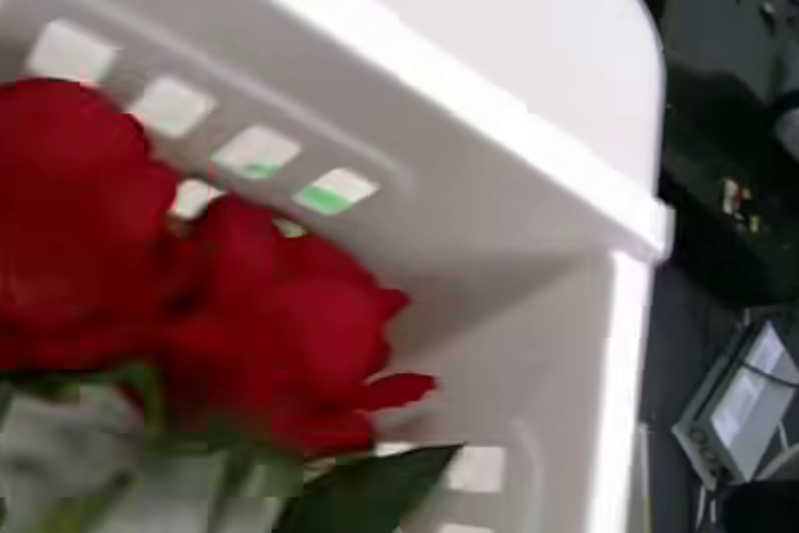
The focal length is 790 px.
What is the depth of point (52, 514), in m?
0.226
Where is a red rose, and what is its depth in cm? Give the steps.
Position in the image: (22, 224)
Edges: (32, 80), (32, 372)
Apparent span = 372 - 80 = 292 px
Actual span ≈ 6.1 cm
Depth = focal length · actual span / apparent span = 790 · 6.1 / 292 = 16.5 cm
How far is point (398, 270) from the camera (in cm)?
24.6
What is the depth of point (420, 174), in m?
0.202
